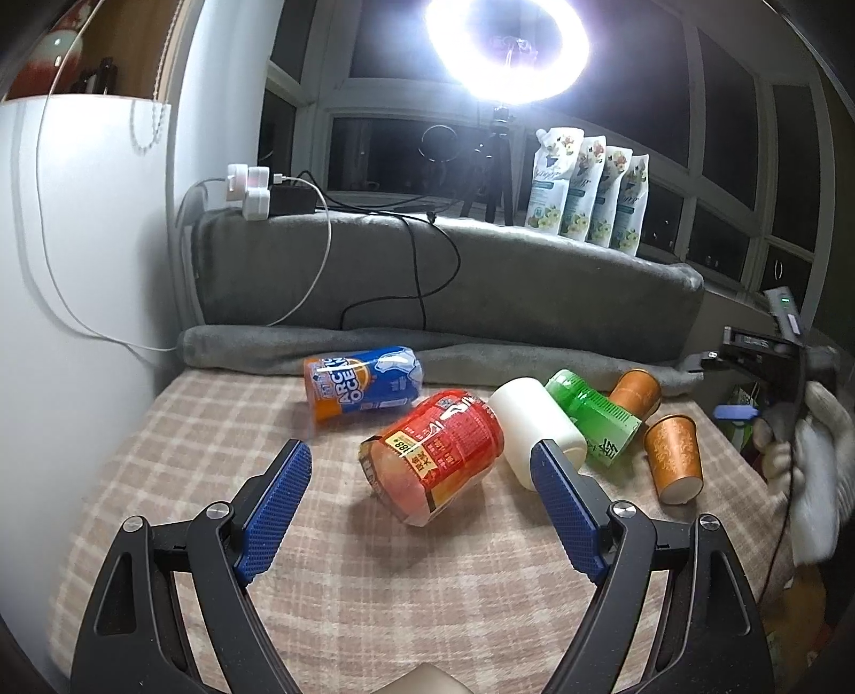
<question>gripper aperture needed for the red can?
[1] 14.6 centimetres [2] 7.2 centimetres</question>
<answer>2</answer>
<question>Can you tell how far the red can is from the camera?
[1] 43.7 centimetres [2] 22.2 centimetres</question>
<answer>2</answer>
